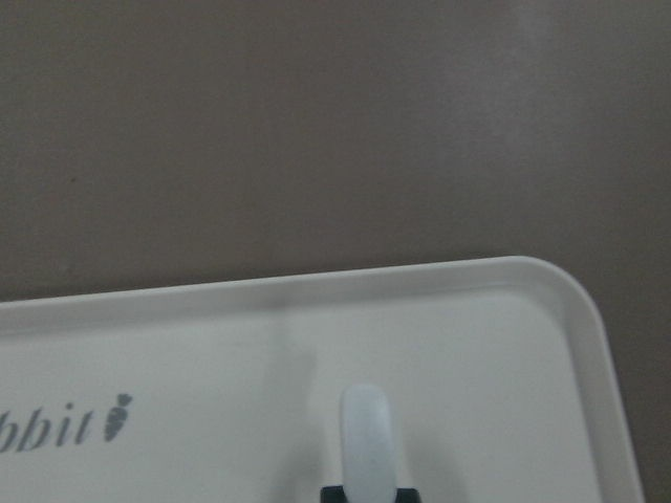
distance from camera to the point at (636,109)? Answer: around 0.253 metres
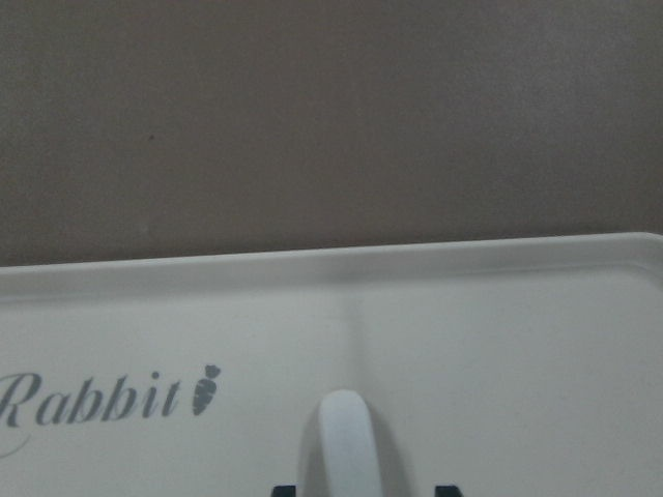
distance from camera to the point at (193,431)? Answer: around 0.164 metres
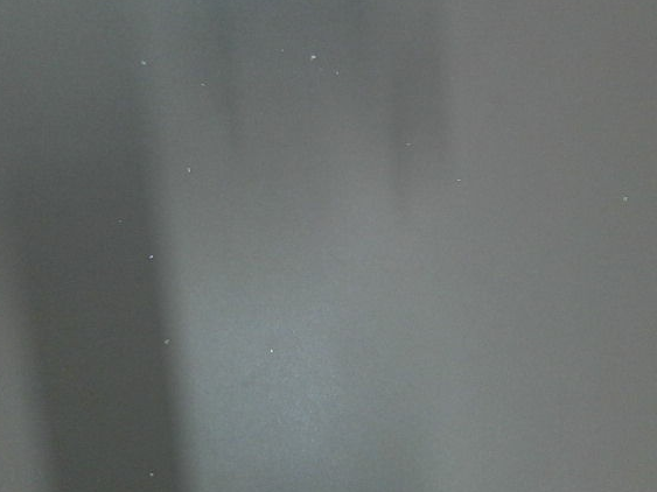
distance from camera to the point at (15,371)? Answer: around 0.342 metres
